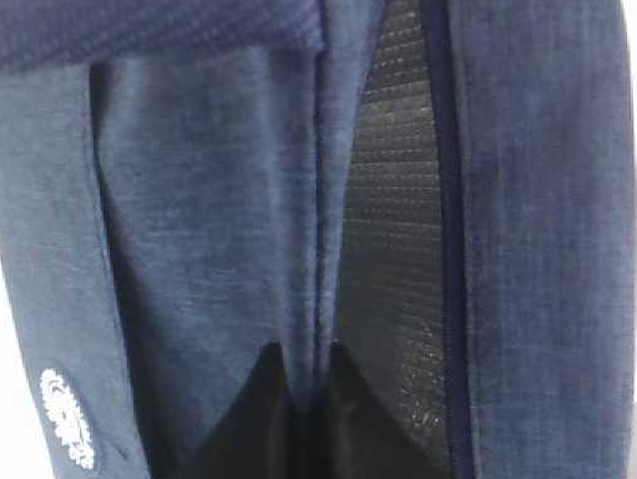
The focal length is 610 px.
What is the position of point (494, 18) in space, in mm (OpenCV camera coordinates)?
(29, -36, 101)

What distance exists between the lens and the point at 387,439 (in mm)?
85

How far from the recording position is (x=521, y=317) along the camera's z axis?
113 millimetres

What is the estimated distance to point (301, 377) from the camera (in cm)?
10.0

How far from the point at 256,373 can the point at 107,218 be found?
0.053 meters

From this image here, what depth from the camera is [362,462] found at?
3.10 inches

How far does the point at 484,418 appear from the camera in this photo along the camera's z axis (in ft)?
0.388

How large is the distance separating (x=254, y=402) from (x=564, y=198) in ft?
0.204

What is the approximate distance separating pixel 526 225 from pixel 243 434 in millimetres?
60

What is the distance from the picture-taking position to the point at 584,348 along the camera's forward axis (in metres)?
0.114

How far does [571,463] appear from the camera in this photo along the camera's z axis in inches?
4.69

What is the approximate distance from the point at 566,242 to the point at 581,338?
0.018 metres

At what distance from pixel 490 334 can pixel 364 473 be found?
48 mm

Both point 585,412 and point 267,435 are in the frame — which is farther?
point 585,412

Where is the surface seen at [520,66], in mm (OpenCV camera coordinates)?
(33, -29, 103)

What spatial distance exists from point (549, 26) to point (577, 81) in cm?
1.0

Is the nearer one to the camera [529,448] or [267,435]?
[267,435]

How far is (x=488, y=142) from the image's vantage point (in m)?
0.106

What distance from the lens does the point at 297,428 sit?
0.094 meters

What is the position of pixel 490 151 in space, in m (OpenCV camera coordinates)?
(0.029, -0.015, 0.107)
